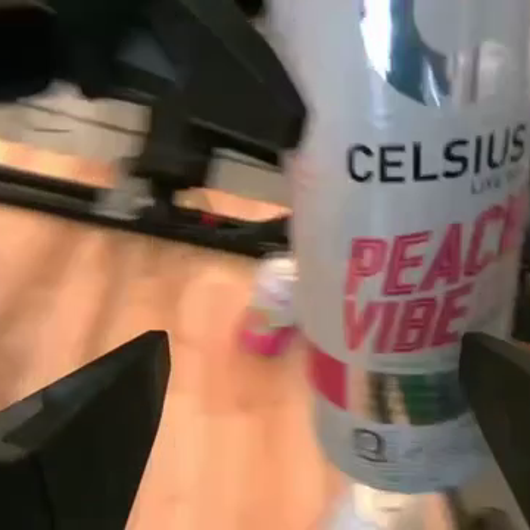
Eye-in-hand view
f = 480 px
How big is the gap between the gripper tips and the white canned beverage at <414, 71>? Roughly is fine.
6 centimetres.
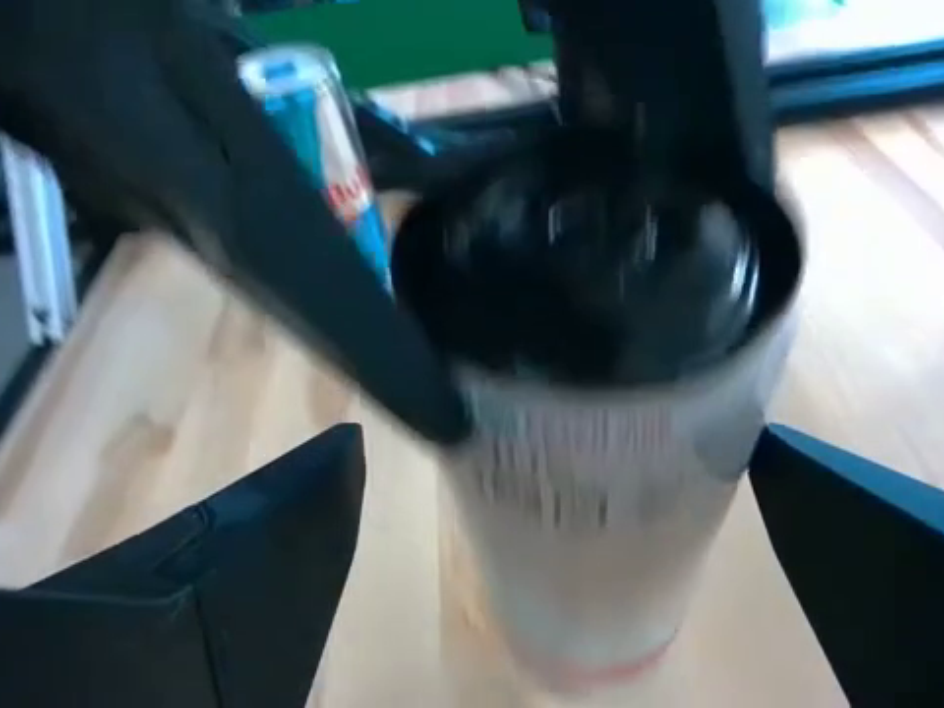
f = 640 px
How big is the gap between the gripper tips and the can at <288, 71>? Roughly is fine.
26 centimetres.
